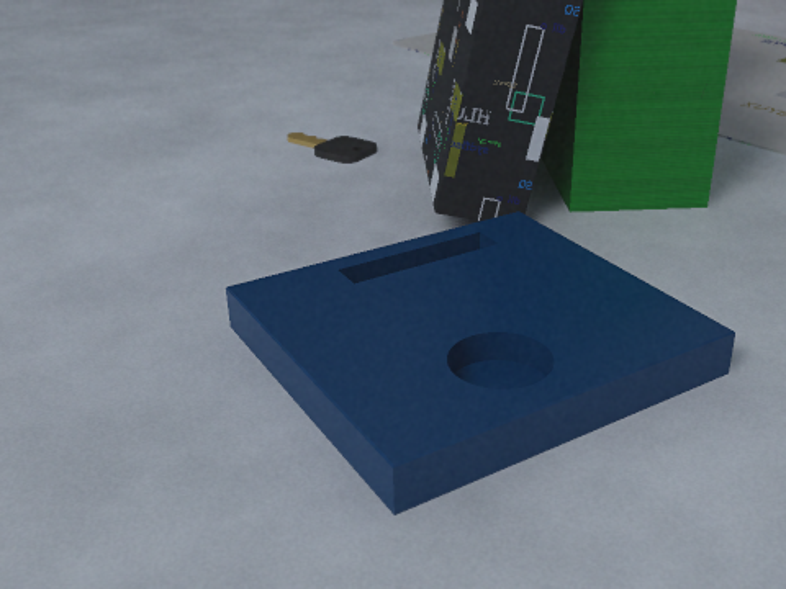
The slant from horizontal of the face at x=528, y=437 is 90°.
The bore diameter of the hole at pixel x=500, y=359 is 26 mm.
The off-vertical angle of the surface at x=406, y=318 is 90°.
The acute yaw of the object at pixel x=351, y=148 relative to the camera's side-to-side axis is 37°.
